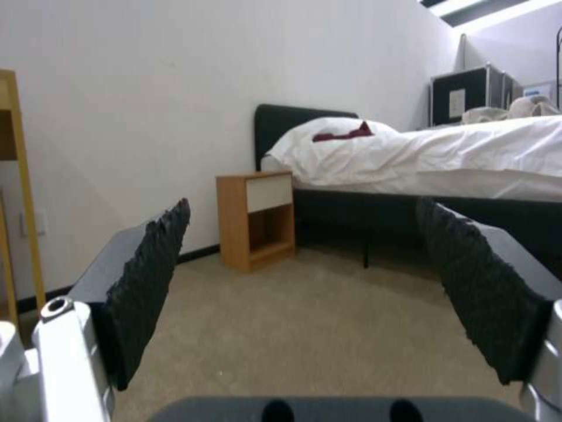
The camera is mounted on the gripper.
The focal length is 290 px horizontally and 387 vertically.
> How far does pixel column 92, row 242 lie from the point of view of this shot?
Looks like 161.0 centimetres.
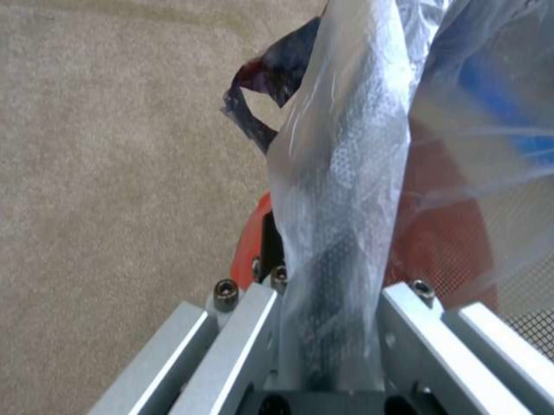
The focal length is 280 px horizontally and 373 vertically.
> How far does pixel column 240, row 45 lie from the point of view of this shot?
Looks like 71.3 centimetres.
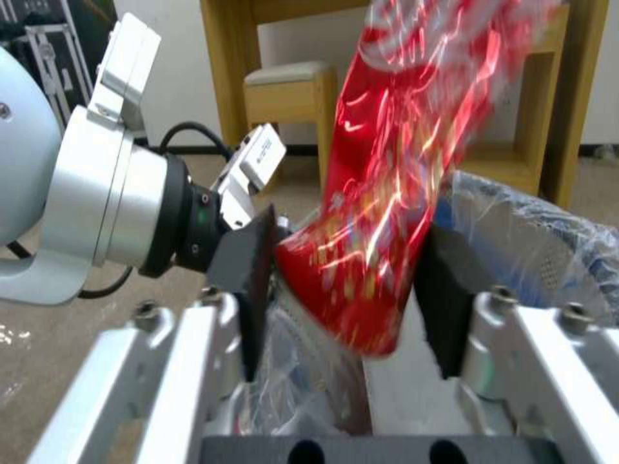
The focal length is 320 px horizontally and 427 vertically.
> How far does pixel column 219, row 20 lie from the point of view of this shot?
Looks like 135.6 centimetres.
